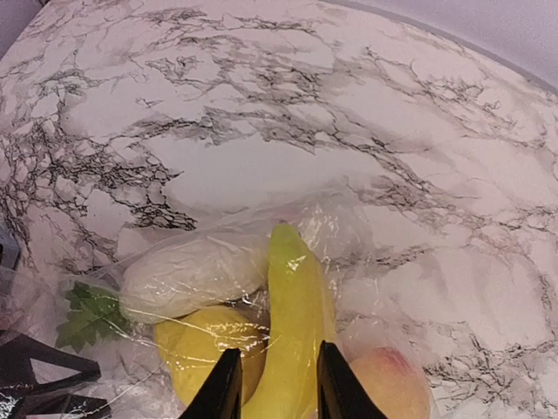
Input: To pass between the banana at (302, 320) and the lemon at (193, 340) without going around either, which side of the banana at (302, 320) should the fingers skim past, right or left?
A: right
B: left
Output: B
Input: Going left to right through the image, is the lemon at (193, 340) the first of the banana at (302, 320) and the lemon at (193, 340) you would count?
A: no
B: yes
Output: B
